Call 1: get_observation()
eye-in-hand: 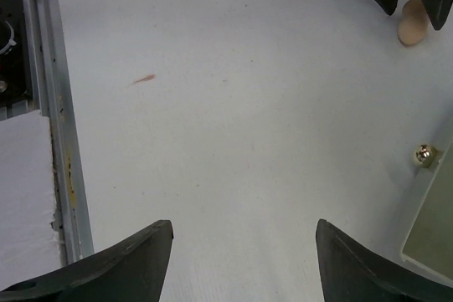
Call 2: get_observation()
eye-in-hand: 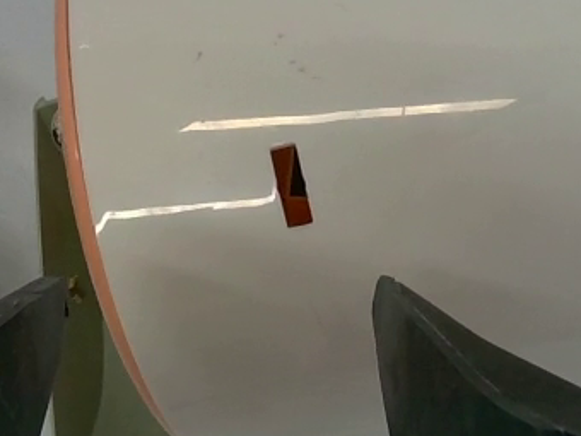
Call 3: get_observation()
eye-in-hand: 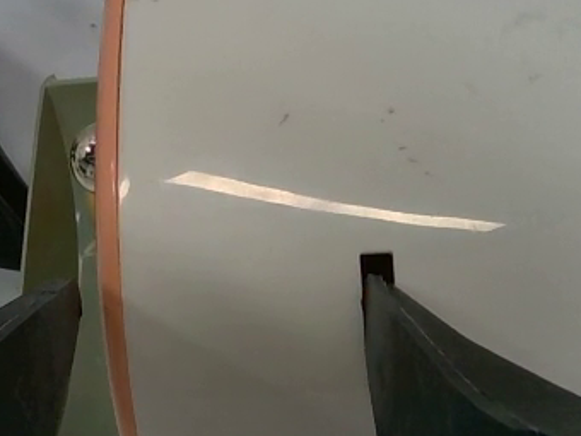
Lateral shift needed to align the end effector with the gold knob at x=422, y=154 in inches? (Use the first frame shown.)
6.3 inches right
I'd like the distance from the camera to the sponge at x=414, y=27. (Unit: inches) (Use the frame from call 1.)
15.4 inches
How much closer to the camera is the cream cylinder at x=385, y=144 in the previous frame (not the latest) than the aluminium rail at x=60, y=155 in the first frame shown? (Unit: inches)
9.1 inches
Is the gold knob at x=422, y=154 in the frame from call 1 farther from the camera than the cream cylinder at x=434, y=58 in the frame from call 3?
Yes
